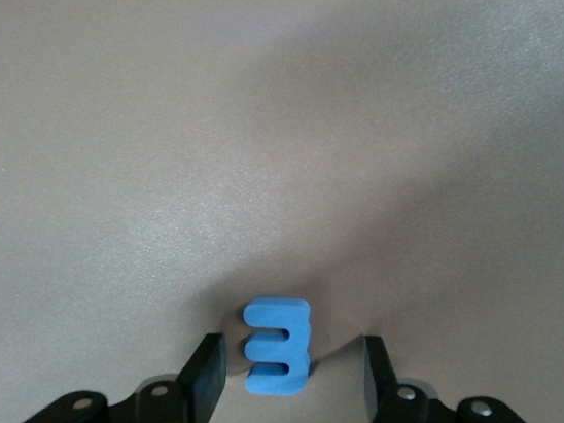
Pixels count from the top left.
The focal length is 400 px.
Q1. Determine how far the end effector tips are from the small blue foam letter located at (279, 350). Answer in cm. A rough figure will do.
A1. 2 cm in a straight line.

